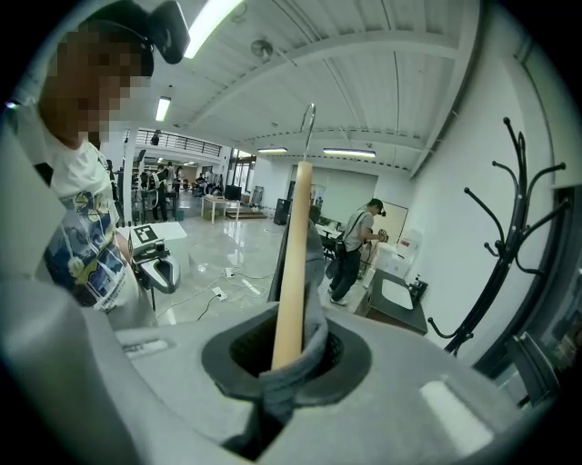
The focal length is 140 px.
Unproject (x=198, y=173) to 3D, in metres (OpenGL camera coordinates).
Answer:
(-4.115, 2.624, -5.079)

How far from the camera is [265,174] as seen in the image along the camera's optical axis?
18.386 feet

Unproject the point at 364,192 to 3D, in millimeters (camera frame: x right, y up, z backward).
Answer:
(2321, 1284, -4062)

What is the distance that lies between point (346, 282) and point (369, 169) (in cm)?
381.0

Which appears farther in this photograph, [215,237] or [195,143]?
[195,143]

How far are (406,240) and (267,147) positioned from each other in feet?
15.84

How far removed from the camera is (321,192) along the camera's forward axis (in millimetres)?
4859

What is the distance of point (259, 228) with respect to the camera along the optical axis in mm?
4493

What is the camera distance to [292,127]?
2.85 m

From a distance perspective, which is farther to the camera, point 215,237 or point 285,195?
point 285,195

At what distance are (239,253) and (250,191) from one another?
12.810 ft

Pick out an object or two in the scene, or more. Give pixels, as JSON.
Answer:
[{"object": "wooden bar", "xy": [293, 264]}, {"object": "black coat rack", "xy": [509, 237]}]

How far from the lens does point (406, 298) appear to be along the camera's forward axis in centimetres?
94.5

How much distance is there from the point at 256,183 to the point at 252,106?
3865mm

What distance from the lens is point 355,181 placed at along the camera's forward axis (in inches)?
164.06

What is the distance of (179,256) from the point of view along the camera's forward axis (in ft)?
5.14

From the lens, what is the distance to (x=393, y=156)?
9.207ft

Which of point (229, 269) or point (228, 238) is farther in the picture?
point (228, 238)
